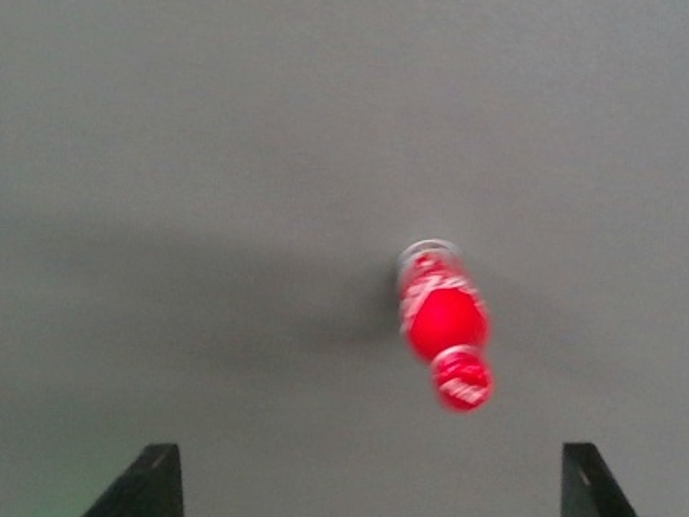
Operator: From where this photo was taken, how far away is the coke bottle at column 441, row 326, in mm? Roughly is fine.
Robot: 362
Operator: Give the depth of the spot at pixel column 495, row 156 relative to the camera. [mm] Roughly is fine.
Robot: 470
Operator: Give me the range from the camera to the spot at pixel column 384, row 121. [mm] Roughly is fine.
Robot: 464
Operator: Can you tell how far the spot at pixel column 186, row 170 is from the camera, in mm? Roughly is fine.
Robot: 476
Operator: what is distance of the spot at pixel column 116, row 220 to the camera
[mm] Roughly is fine.
Robot: 487
Operator: Would you say the spot at pixel column 294, row 255 sits under 760 mm away from the camera? Reply YES or NO.
Robot: YES
